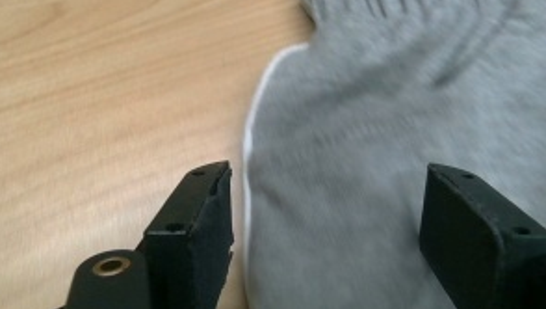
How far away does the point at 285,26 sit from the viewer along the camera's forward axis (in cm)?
16.5

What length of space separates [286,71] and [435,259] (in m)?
0.081

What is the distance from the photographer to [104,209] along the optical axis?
0.128 metres

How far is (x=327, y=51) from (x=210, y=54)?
4.5 centimetres

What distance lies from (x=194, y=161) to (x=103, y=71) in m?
0.051

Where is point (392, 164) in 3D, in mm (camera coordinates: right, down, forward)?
(36, 3, 121)

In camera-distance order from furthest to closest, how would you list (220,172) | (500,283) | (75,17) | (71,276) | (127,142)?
(75,17)
(127,142)
(71,276)
(220,172)
(500,283)

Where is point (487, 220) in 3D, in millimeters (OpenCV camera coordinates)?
(40, 12, 73)

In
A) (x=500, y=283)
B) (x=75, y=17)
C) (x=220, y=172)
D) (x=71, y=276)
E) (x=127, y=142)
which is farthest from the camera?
(x=75, y=17)

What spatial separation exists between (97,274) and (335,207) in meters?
0.065

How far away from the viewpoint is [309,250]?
0.101 metres

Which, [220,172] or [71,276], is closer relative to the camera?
[220,172]

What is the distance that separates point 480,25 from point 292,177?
0.365 feet

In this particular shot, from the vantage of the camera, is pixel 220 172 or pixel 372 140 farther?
pixel 372 140

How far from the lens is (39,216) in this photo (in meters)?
0.126

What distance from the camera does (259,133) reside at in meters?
0.127

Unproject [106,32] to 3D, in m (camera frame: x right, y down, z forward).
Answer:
(-0.064, -0.047, 0.160)

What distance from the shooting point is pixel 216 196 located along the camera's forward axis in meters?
0.088

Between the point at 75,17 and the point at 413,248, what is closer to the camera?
the point at 413,248

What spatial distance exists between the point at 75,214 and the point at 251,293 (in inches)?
2.60

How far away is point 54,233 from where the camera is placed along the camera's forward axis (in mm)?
124

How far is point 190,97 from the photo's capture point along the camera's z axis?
0.148m

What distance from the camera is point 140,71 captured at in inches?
6.00
